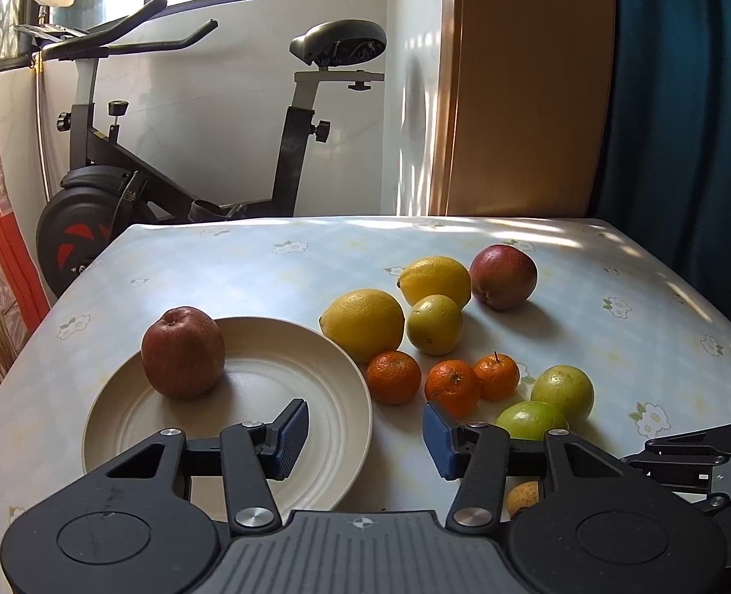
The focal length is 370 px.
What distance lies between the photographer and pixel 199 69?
887mm

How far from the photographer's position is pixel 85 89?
0.615 metres

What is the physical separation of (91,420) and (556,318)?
0.422 metres

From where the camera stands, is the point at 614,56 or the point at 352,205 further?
the point at 352,205

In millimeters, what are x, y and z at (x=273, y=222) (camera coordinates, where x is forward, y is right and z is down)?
(537, -137, -113)

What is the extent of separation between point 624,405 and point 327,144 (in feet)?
3.535

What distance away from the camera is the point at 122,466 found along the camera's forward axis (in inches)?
2.71

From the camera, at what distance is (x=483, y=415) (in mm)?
249

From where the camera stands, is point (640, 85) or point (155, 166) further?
point (155, 166)

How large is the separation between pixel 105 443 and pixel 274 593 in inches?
8.97

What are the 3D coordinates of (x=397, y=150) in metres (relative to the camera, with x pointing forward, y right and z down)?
(0.938, 0.085, -0.394)

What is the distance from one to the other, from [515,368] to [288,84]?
1.050m

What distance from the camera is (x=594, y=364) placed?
29.0cm

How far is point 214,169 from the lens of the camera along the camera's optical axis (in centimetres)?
107.7

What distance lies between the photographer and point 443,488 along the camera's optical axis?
20.2 centimetres

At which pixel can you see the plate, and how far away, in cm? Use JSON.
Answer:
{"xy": [321, 461], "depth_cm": 21.0}

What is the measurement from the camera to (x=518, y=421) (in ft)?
0.654

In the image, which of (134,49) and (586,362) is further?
(134,49)
